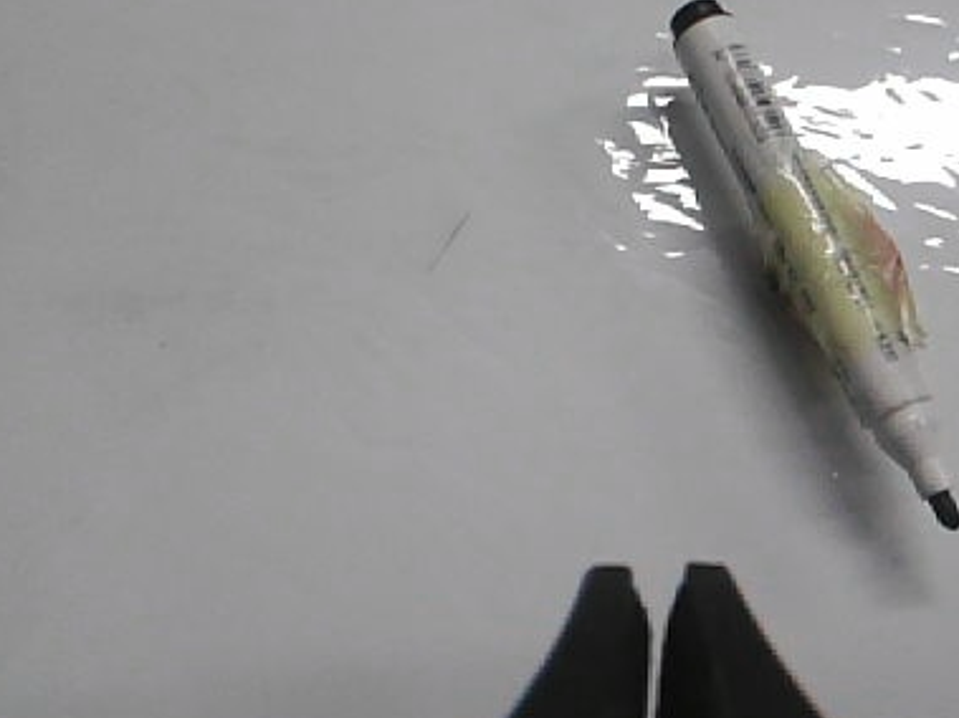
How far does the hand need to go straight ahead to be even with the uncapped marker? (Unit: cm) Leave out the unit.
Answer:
15.4
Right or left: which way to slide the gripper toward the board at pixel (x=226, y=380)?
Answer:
left
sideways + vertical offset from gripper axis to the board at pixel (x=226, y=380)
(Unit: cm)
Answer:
9.3 to the left, then 4.2 down
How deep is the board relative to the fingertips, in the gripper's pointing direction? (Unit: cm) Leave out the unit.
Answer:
15.7
